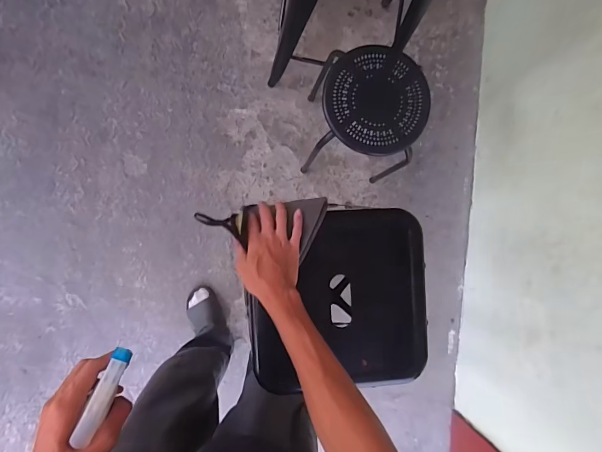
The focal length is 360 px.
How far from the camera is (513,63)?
1.210 meters

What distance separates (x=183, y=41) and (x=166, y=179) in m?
0.496

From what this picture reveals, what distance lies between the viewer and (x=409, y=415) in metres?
1.381

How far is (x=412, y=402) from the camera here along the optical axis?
1.377m

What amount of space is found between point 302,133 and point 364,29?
46.8 cm

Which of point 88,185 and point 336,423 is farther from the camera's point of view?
point 88,185

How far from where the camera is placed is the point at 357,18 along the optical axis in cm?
137.2

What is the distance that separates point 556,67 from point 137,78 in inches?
52.49

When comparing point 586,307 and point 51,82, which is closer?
point 586,307

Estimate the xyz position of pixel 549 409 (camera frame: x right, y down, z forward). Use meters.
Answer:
(0.690, 0.509, 0.993)

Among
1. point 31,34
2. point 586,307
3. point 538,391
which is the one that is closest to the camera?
point 586,307

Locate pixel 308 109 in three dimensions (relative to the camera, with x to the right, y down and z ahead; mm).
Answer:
(26, -434, 1337)

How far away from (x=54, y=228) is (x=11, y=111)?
421 mm

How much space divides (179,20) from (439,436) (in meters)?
1.823

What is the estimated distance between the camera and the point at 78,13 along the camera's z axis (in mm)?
1235

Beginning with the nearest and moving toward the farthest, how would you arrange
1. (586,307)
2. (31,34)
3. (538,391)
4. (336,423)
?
(336,423) → (586,307) → (538,391) → (31,34)

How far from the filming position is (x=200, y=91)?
1.293 m

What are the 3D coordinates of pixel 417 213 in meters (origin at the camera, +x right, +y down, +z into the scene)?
(0.449, -0.047, 1.386)

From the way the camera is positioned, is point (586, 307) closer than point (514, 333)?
Yes

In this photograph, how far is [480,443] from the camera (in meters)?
1.149

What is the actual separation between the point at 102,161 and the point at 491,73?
4.697ft

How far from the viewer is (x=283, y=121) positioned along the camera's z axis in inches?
52.50

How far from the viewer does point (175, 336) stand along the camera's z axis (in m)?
1.277
